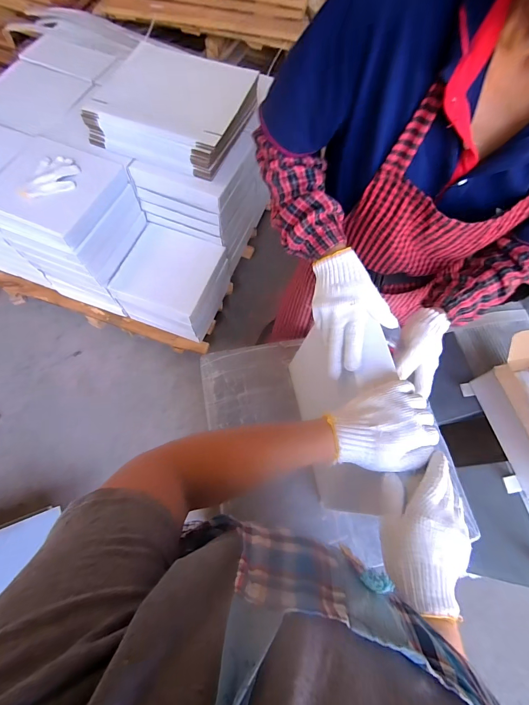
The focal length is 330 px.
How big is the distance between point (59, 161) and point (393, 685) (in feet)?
4.391

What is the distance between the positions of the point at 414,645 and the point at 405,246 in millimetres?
468

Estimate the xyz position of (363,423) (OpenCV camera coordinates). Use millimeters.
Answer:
(116, 83, 388)

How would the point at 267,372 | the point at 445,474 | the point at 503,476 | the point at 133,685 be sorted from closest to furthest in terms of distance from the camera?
the point at 133,685, the point at 445,474, the point at 267,372, the point at 503,476

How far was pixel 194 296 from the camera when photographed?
120.4 cm

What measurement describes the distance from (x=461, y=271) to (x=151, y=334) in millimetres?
1118

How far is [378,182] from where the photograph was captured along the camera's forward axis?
1.383ft

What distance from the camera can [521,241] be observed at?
1.592ft

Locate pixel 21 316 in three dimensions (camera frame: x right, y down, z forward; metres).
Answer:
(-1.052, -0.158, 1.435)

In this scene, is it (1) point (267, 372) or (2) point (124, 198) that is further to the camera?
(2) point (124, 198)

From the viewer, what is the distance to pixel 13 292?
139.7 centimetres

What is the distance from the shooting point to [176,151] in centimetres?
100.1

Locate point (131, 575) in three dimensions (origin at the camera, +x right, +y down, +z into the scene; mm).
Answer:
(-75, 125, 186)

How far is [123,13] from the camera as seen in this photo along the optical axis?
4.380ft

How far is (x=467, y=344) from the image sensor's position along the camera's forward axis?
1.001m

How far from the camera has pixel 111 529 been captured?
21.4 cm

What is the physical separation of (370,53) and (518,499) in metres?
1.002

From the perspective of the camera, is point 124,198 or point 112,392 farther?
point 112,392

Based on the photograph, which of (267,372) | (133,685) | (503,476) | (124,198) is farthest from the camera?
(124,198)

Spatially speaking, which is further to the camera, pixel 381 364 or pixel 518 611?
pixel 518 611

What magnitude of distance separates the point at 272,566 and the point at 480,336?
104.3cm

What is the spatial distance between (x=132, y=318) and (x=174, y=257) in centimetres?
30.8

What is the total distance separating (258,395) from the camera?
754 millimetres
